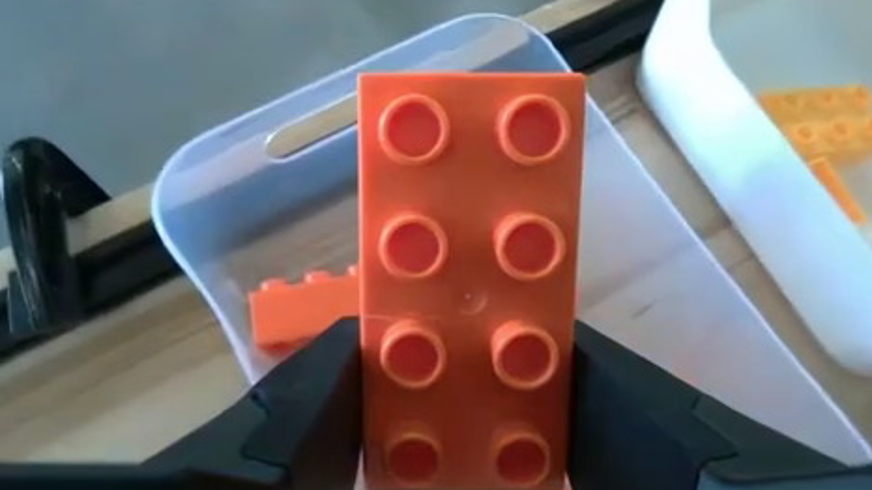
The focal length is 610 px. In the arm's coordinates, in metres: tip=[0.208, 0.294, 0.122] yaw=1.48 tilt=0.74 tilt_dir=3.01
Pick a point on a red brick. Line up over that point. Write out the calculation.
Red brick: pixel (470, 275)
Going straight down, the gripper lands at: (462, 349)
Offset right in the picture ≈ -0.001 m
Offset up in the picture ≈ 0.005 m
Picture right, in the arm's axes = (cos(yaw), sin(yaw)) = (cos(1.48), sin(1.48)) = (0.091, 0.996)
Picture up, in the arm's axes = (-sin(yaw), cos(yaw)) = (-0.996, 0.091)
Move = offset right · picture right + offset up · picture up = -0.001 · (0.091, 0.996) + 0.005 · (-0.996, 0.091) = (-0.005, -0.001) m
New position = tip + move = (0.208, 0.294) + (-0.005, -0.001) = (0.203, 0.293) m
Length of the move = √((-0.005)² + (-0.001)²) = 0.005 m
Lined up already (within 0.02 m)? 0.005 < 0.02, so yes
